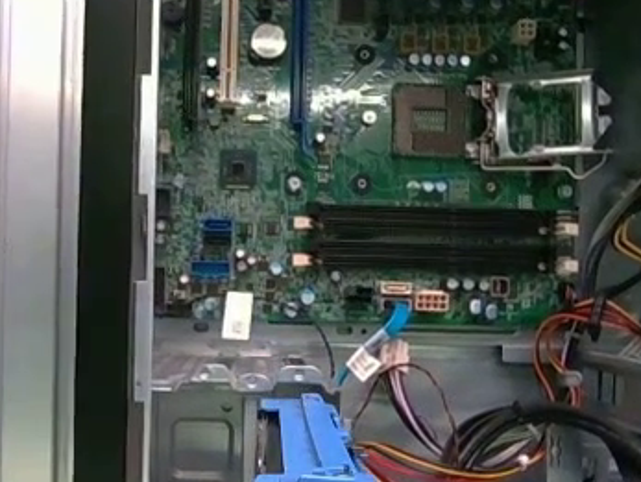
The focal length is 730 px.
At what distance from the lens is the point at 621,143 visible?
407 mm

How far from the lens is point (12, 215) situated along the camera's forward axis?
42.6cm

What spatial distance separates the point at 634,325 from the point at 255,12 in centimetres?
27.2

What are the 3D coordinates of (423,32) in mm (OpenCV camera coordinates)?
(60, -121, 438)

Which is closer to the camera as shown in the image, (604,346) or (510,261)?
(604,346)

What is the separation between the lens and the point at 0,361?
421 millimetres

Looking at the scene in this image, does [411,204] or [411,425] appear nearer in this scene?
[411,425]

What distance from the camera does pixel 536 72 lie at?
1.446 ft

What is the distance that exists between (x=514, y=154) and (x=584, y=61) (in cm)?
7.2

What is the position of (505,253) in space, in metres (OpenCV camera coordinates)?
(0.106, 0.008, 0.430)

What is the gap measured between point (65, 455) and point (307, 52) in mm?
278

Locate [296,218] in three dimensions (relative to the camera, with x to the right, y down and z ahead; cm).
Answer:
(-1.4, -1.2, 40.8)

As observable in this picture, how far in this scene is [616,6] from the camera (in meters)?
0.417

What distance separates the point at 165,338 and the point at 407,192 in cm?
16.4

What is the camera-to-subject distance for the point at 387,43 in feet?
1.431

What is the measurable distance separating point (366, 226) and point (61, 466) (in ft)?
0.756

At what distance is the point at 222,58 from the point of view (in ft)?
1.361

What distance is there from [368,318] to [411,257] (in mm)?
43

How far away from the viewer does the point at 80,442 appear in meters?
0.254

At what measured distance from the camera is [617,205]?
1.419ft

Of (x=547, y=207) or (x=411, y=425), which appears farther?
(x=547, y=207)
